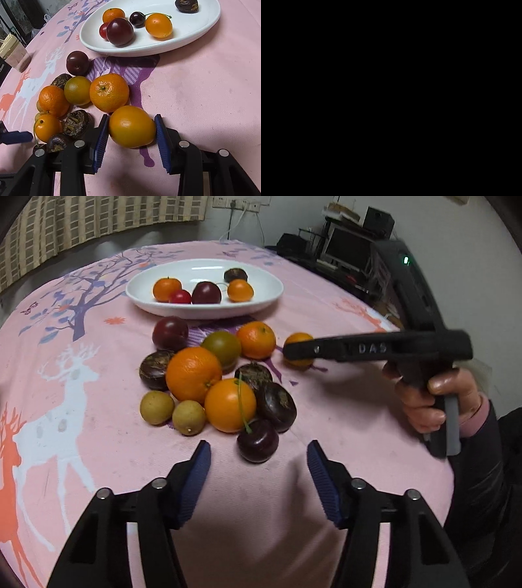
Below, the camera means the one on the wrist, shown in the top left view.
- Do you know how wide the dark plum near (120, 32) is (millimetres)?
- 40mm
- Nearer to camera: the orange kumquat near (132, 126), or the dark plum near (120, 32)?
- the orange kumquat
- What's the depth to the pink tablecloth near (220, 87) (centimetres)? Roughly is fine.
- 12cm
